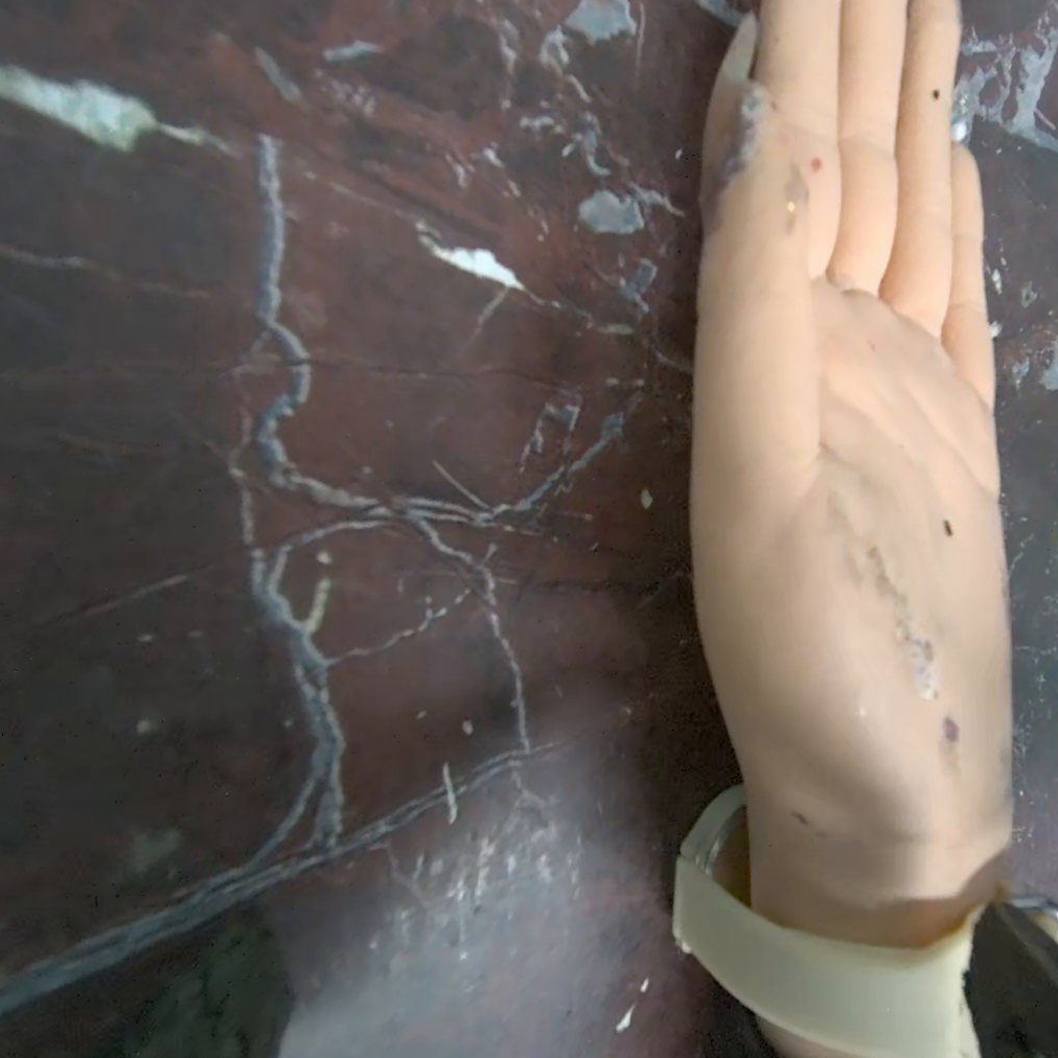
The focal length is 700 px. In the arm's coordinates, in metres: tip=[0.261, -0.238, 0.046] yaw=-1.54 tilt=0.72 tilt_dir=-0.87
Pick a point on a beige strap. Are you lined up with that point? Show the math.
Beige strap: pixel (873, 1002)
Where the gripper would land, going straight down: (520, 843)
Offset right in the picture: about 0.042 m
Offset up in the picture: about -0.020 m
Picture right, in the arm's axes = (cos(yaw), sin(yaw)) = (cos(-1.54), sin(-1.54)) = (0.031, -1.000)
Picture up, in the arm's axes = (-sin(yaw), cos(yaw)) = (1.000, 0.031)
Move = offset right * picture right + offset up * picture up = 0.042 * (0.031, -1.000) + (-0.020) * (1.000, 0.031) = (-0.019, -0.043) m
New position = tip + move = (0.261, -0.238) + (-0.019, -0.043) = (0.242, -0.281) m
Length of the move = sqrt((-0.019)^2 + (-0.043)^2) = 0.047 m
Lined up (within 0.02 m)? 0.047 >= 0.02, so no
